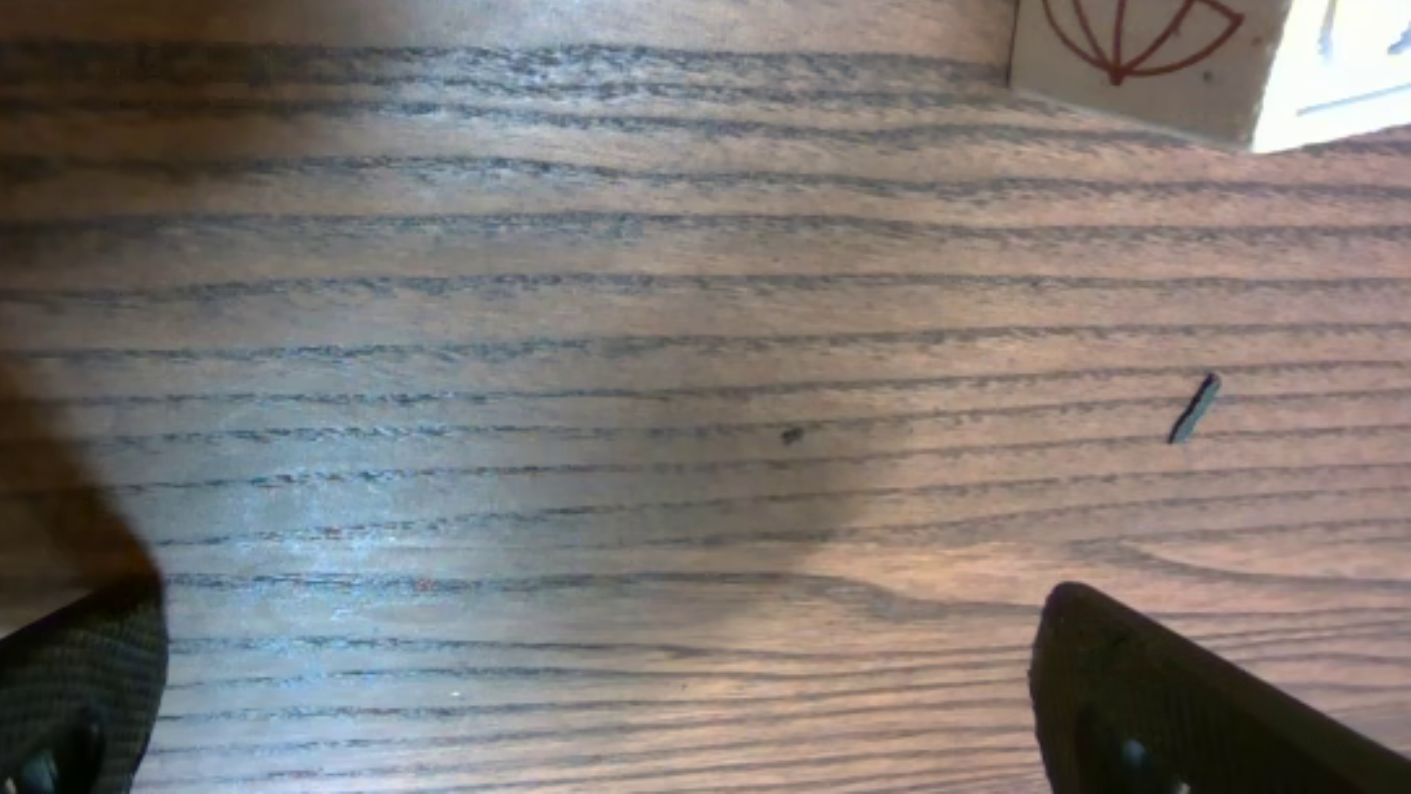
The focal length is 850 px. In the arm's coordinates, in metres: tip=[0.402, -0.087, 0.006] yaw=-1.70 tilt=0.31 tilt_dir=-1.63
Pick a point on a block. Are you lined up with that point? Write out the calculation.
Block: pixel (1212, 27)
Where the gripper would land: (539, 534)
Error right in the image ≈ 0.056 m
Error up in the image ≈ 0.064 m
Image right, in the arm's axes = (cos(yaw), sin(yaw)) = (cos(-1.70), sin(-1.70)) = (-0.129, -0.992)
Image up, in the arm's axes = (-sin(yaw), cos(yaw)) = (0.992, -0.129)
Move = error right × image right + error up × image up = 0.056 × (-0.129, -0.992) + 0.064 × (0.992, -0.129) = (0.056, -0.064) m
New position = tip + move = (0.402, -0.087) + (0.056, -0.064) = (0.458, -0.151) m
Distance to move = √(0.056² + (-0.064)²) = 0.085 m
Lined up (within 0.02 m)? 0.085 ≥ 0.02, so no
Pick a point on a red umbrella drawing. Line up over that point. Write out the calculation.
Red umbrella drawing: pixel (1142, 27)
Where the gripper would land: (539, 534)
Error right in the image ≈ 0.056 m
Error up in the image ≈ 0.064 m
Image right, in the arm's axes = (cos(yaw), sin(yaw)) = (cos(-1.70), sin(-1.70)) = (-0.129, -0.992)
Image up, in the arm's axes = (-sin(yaw), cos(yaw)) = (0.992, -0.129)
Move = error right × image right + error up × image up = 0.056 × (-0.129, -0.992) + 0.064 × (0.992, -0.129) = (0.056, -0.064) m
New position = tip + move = (0.402, -0.087) + (0.056, -0.064) = (0.458, -0.151) m
Distance to move = √(0.056² + (-0.064)²) = 0.085 m
Lined up to begin with (within 0.02 m)? 0.085 ≥ 0.02, so no
